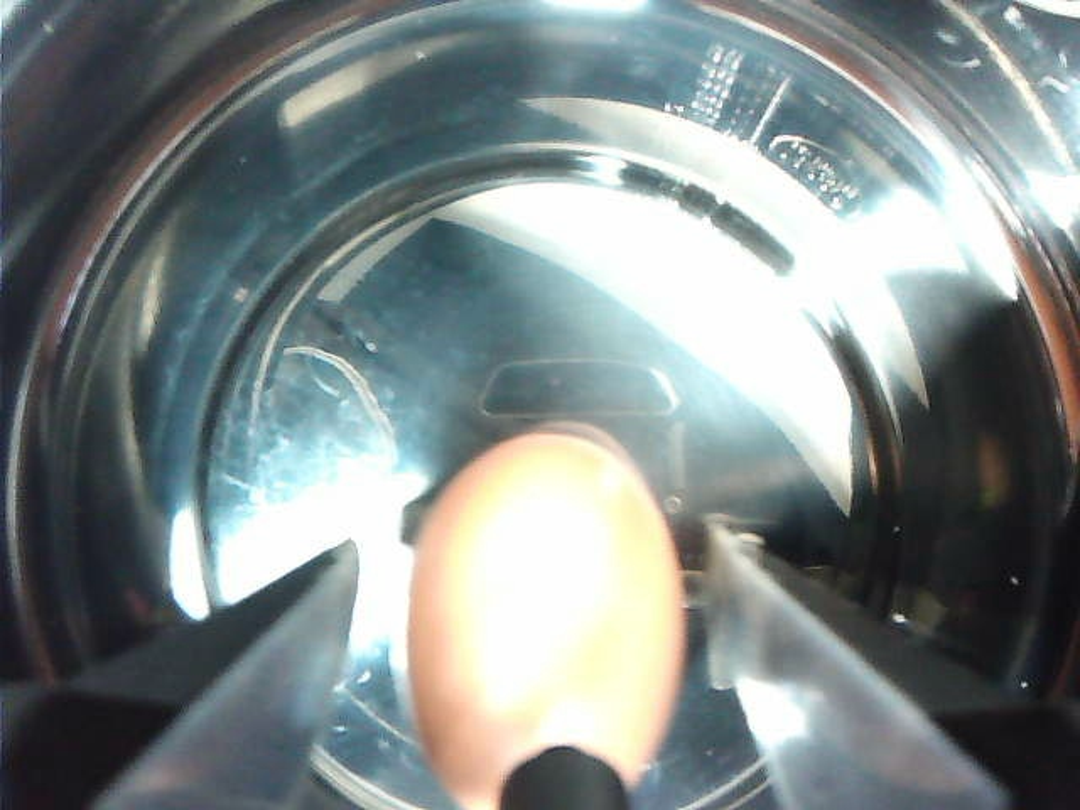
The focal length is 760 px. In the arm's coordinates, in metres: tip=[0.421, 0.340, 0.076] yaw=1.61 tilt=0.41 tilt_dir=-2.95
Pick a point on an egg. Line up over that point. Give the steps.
Egg: at (544, 618)
Going straight down, the gripper lands at: (552, 549)
Offset right in the picture ≈ 0.001 m
Offset up in the picture ≈ -0.003 m
Picture right, in the arm's axes = (cos(yaw), sin(yaw)) = (cos(1.61), sin(1.61)) = (-0.039, 0.999)
Picture up, in the arm's axes = (-sin(yaw), cos(yaw)) = (-0.999, -0.039)
Move = offset right * picture right + offset up * picture up = 0.001 * (-0.039, 0.999) + (-0.003) * (-0.999, -0.039) = (0.003, 0.001) m
Target = tip + move = (0.421, 0.340) + (0.003, 0.001) = (0.424, 0.341) m
Distance to move = sqrt(0.003^2 + 0.001^2) = 0.003 m
Lined up already (within 0.02 m)? 0.003 < 0.02, so yes
